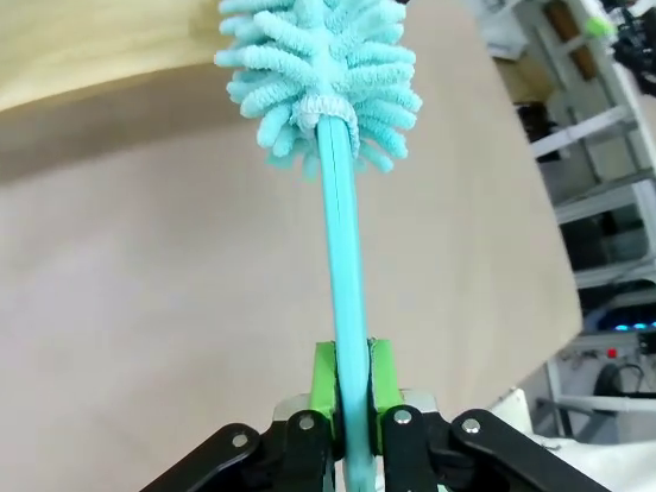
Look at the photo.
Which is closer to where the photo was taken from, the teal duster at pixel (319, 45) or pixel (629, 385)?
teal duster at pixel (319, 45)
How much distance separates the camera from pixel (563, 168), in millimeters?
2186
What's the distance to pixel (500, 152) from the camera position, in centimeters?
60.6
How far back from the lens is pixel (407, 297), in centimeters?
48.7
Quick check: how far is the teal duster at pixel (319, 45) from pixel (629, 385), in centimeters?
283.2
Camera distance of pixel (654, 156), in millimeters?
1190
